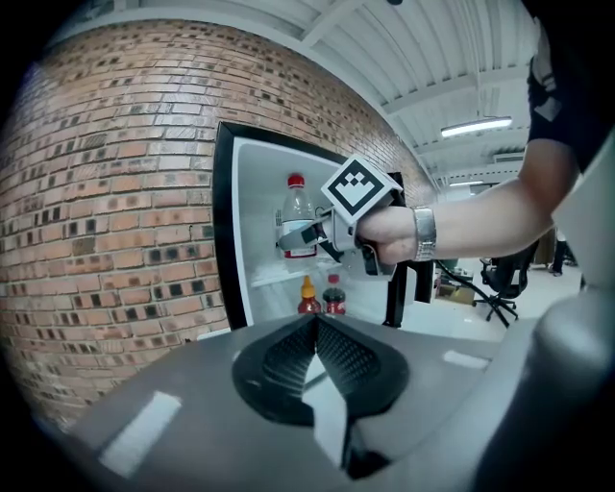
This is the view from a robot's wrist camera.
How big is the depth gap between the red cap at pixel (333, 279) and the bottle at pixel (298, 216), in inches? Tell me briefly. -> 4.1 in farther.
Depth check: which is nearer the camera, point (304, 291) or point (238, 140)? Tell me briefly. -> point (238, 140)
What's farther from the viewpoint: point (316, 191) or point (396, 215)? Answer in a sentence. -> Point (316, 191) is farther.
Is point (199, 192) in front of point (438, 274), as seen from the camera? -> yes
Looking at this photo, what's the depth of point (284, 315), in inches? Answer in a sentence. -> It's about 16.6 in away.
